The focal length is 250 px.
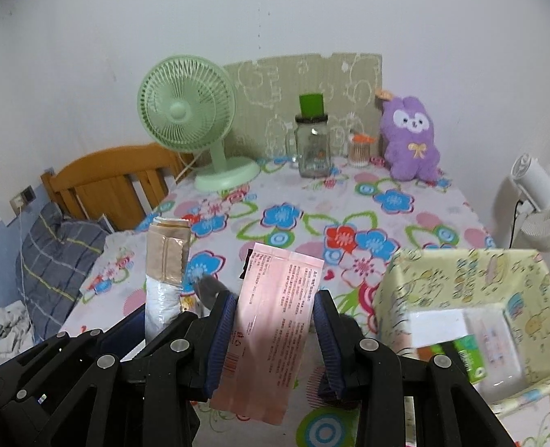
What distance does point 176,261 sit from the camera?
12.5cm

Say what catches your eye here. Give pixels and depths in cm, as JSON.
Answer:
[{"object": "pink flat packet", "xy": [275, 321], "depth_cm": 11.4}, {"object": "yellow patterned fabric bin", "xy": [479, 281], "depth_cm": 19.6}]

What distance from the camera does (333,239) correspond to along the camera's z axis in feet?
1.261

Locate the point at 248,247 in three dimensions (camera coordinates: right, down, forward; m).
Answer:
(-0.041, 0.038, 0.396)

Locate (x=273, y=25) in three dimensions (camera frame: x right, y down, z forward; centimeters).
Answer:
(-0.2, -49.5, 48.2)

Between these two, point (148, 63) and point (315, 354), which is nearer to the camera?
point (315, 354)

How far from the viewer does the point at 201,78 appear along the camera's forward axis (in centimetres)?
39.7

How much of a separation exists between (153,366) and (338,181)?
0.526 metres

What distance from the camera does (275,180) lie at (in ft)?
1.907

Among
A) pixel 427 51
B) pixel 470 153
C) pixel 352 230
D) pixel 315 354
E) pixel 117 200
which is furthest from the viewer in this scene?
pixel 117 200

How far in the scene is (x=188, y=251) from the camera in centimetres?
12.9

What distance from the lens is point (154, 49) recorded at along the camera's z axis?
1.784ft

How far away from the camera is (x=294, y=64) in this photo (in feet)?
1.772

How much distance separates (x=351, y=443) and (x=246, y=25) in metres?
0.790

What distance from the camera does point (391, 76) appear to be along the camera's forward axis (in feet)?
1.653

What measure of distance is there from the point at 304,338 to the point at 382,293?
0.488ft

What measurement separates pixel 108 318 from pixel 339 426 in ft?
1.135

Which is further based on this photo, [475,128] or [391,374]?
[475,128]
